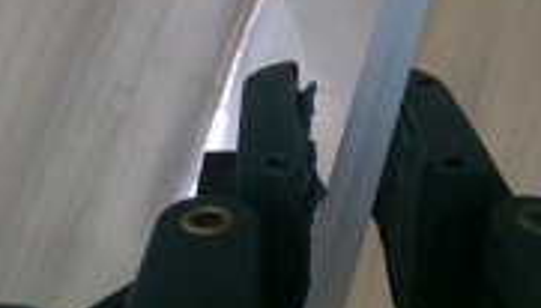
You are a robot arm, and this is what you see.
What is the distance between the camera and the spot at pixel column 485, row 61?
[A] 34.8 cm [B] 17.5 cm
[B] 17.5 cm
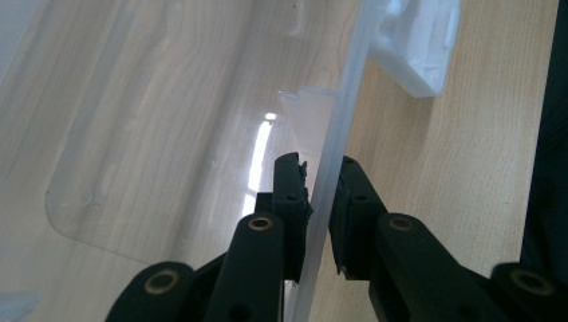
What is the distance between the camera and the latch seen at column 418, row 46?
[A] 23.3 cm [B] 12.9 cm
[B] 12.9 cm
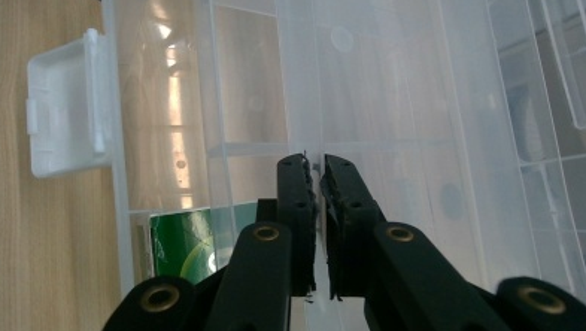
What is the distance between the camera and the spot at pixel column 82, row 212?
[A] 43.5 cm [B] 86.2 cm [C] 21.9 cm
[C] 21.9 cm
